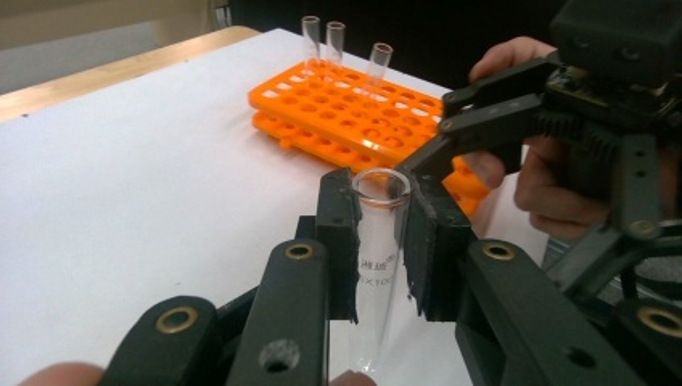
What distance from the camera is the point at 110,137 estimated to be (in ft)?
1.140

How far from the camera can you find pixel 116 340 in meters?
0.209

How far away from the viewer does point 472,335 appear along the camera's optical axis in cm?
7.5

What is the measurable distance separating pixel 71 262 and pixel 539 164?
318mm

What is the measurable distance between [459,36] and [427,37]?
0.105 metres

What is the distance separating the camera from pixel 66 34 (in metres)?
1.302

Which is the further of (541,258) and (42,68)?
(42,68)

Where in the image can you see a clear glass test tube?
(375, 248)

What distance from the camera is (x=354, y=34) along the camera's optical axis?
1201mm

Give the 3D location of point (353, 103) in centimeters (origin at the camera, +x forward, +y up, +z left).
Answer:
(34.8, 8.9, -1.2)

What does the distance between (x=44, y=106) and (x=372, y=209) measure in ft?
1.608

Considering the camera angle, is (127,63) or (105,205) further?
(127,63)

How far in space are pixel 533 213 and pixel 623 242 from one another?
0.318 ft

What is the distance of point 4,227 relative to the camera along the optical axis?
0.259 metres

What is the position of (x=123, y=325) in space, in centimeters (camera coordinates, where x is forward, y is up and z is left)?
(21.6, -8.3, 13.6)

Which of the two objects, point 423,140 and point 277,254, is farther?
point 423,140

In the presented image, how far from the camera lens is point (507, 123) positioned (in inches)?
6.74

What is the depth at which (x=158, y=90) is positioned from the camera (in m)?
0.422
